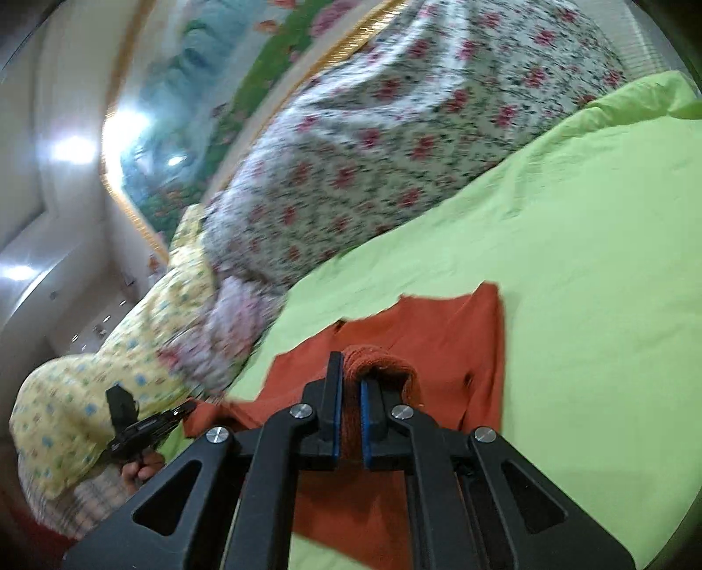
I'd like the distance from the camera to pixel <197, 145>.
Approximately 85.3 cm.
Say which is nearer to the lens: pixel <427, 229> or pixel <376, 398>.
Pixel <376, 398>.
In terms of distance from the camera, by what margin does pixel <447, 147> exceed pixel <435, 380>?
Approximately 17.8 cm.
How far does the camera sit from pixel <370, 449>?
Approximately 6.8 cm.
